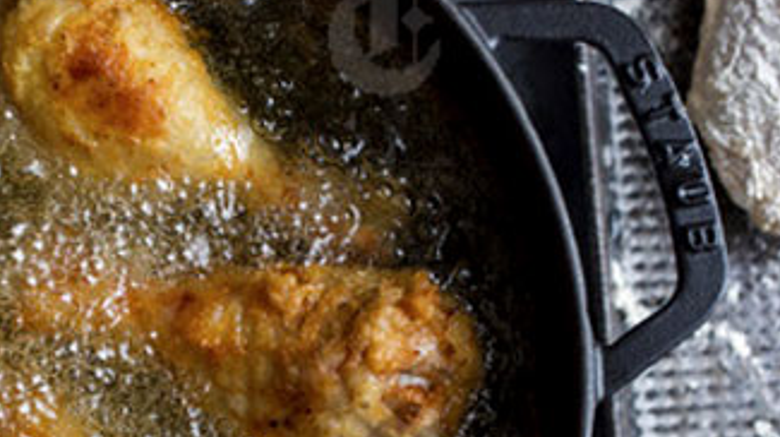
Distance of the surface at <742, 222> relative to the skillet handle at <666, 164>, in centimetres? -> 9.9 cm
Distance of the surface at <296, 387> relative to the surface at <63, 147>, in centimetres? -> 9.0 cm
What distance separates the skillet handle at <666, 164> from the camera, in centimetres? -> 53.4 cm
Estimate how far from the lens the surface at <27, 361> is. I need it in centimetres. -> 56.4 cm
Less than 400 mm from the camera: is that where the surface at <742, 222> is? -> No
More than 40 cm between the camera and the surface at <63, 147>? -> Yes
